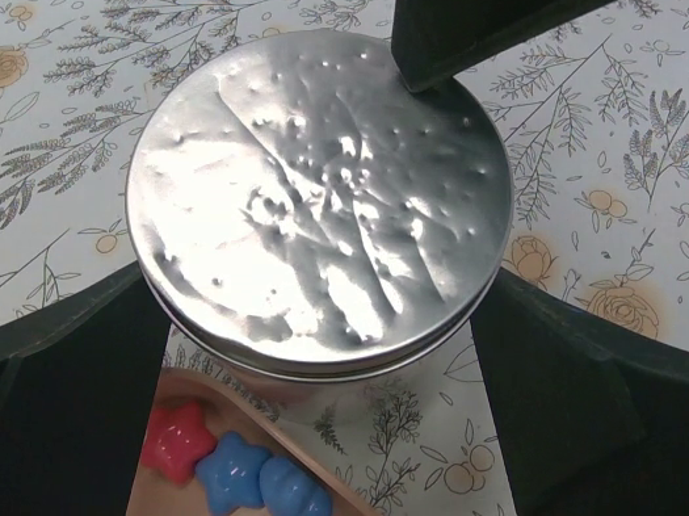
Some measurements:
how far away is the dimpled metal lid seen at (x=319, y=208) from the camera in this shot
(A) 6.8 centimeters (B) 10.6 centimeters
B
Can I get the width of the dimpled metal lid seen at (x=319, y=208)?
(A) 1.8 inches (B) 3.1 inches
B
